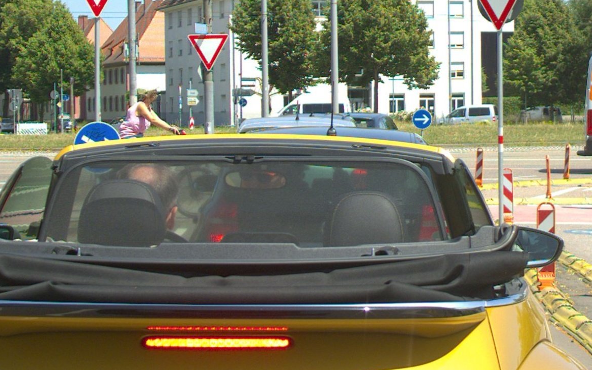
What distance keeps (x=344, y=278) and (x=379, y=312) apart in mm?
173

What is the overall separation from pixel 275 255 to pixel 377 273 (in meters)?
0.74

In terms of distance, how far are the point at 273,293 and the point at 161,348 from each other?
41cm

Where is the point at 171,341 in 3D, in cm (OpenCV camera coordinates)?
(-24, 29, 332)

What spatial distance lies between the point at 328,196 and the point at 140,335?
1.14 meters

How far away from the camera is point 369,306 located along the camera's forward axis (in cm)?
368

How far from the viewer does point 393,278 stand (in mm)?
3804

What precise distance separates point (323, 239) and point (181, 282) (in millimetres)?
903

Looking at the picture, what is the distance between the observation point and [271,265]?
465 centimetres

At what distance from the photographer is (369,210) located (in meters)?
4.63

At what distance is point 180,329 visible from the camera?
142 inches

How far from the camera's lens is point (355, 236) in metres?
4.63

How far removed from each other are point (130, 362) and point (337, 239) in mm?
1259

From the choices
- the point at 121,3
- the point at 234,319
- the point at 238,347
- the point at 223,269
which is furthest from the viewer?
the point at 121,3

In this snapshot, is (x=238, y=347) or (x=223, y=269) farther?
(x=223, y=269)

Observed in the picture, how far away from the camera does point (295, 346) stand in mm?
3364

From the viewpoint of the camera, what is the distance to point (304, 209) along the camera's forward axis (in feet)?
15.3

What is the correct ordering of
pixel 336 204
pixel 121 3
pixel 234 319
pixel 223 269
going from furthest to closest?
pixel 121 3
pixel 336 204
pixel 223 269
pixel 234 319

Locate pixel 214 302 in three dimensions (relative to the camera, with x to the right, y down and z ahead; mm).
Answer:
(-173, 245, 3685)

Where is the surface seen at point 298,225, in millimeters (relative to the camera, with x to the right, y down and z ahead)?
(6, 107, 4639)

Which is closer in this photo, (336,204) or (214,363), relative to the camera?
(214,363)

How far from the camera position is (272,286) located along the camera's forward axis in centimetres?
376

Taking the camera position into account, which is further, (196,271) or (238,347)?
(196,271)
